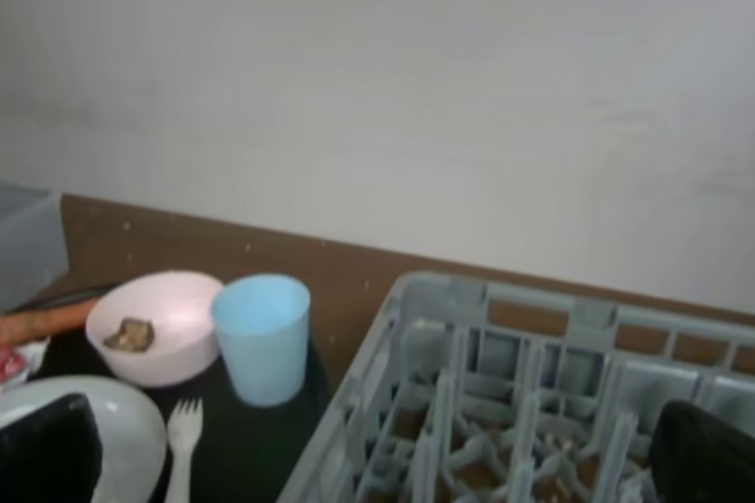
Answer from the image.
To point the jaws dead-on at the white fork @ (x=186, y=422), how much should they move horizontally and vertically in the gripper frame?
left by 138 mm / down by 247 mm
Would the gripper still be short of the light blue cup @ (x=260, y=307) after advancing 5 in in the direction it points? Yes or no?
yes
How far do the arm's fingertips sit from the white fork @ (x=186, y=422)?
381 mm
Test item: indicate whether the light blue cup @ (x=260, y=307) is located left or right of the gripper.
left
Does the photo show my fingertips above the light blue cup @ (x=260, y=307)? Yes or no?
no
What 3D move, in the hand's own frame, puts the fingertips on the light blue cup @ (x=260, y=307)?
left by 92 mm / down by 197 mm / forward by 333 mm
